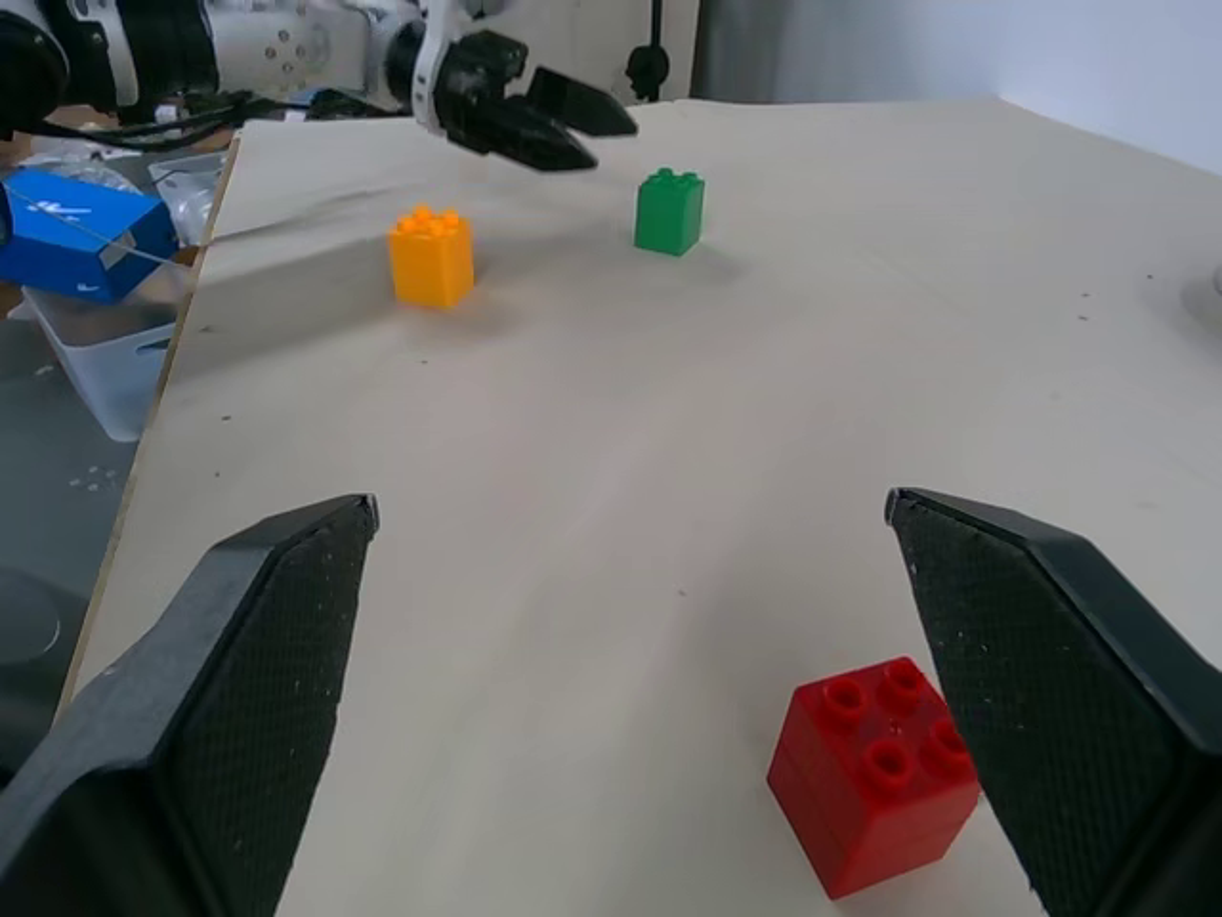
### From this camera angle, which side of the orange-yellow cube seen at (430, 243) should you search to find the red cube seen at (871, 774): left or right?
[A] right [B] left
A

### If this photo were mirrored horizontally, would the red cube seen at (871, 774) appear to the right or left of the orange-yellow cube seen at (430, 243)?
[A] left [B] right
A

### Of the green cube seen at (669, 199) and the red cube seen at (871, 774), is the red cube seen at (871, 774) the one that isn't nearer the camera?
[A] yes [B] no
B

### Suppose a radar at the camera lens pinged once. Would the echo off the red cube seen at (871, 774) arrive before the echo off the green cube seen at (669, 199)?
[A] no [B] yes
B

